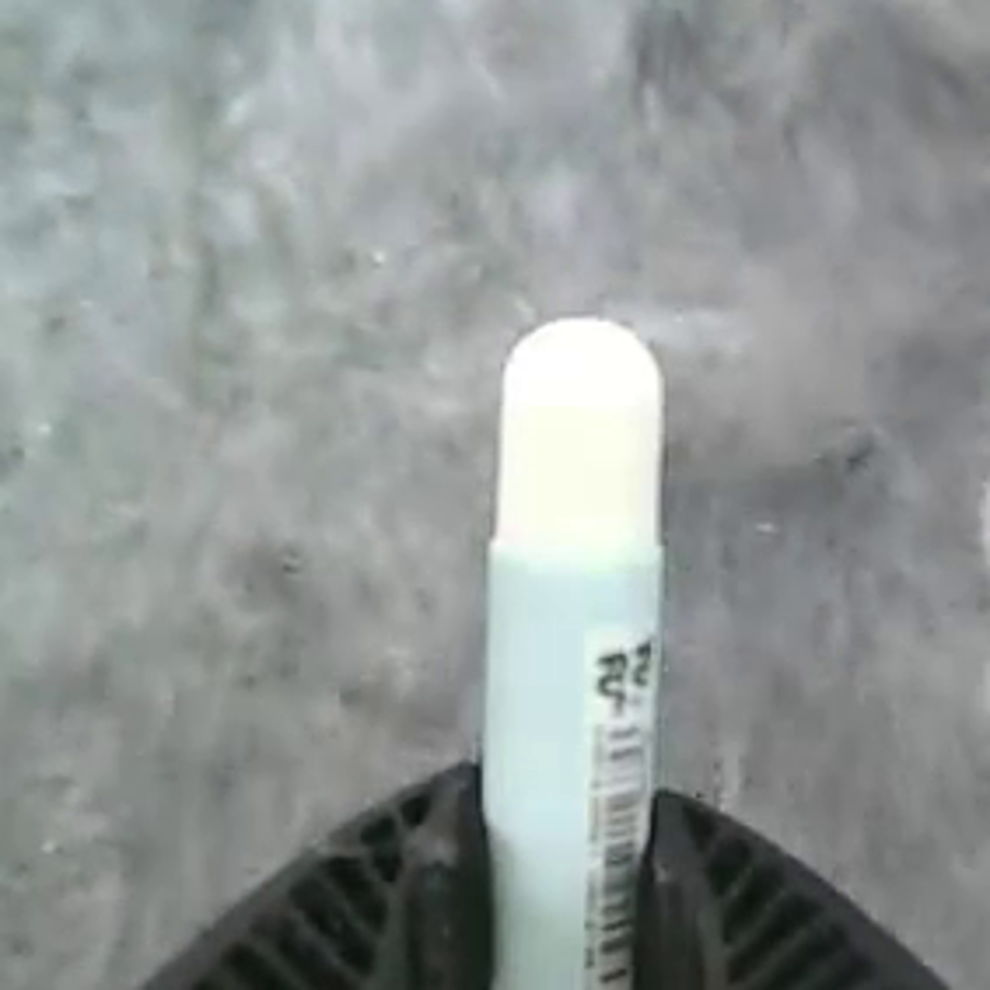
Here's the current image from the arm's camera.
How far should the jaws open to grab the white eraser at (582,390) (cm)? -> Roughly 1.3 cm.
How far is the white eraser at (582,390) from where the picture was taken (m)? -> About 0.120 m from the camera.
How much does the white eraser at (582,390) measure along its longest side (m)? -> Estimated 0.018 m.
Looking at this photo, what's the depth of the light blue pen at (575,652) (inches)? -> Somewhere near 4.8 in.
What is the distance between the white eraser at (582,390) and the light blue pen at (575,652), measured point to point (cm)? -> It's about 2.0 cm.
